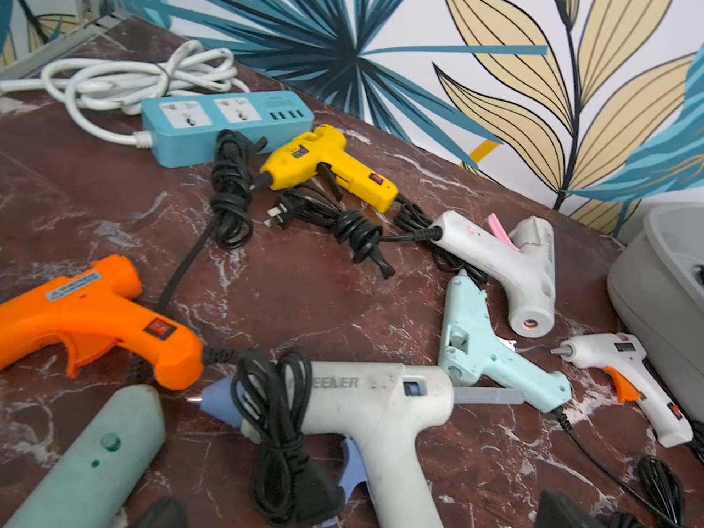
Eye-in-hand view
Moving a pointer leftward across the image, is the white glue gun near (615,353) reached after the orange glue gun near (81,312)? No.
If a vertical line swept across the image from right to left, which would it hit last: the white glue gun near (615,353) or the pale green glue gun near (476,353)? The pale green glue gun.
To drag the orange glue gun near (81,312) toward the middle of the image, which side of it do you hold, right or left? Right.
